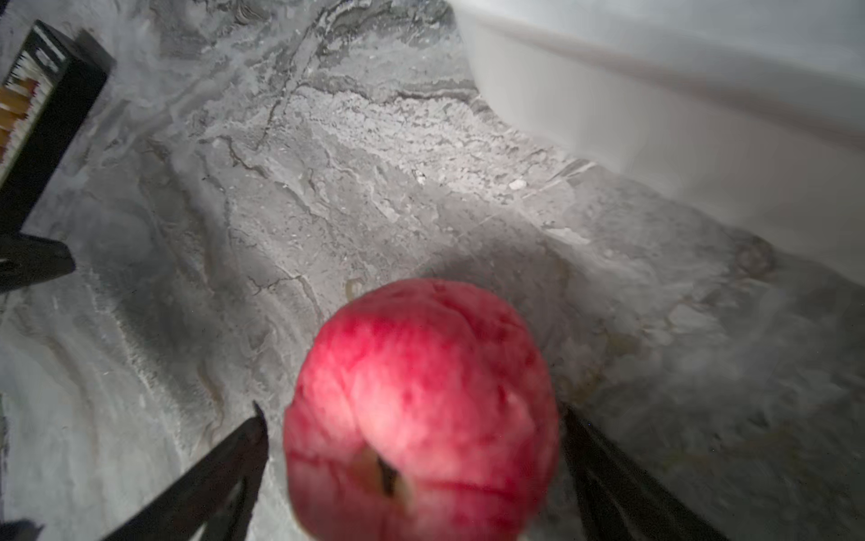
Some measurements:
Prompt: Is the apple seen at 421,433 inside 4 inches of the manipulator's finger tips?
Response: Yes.

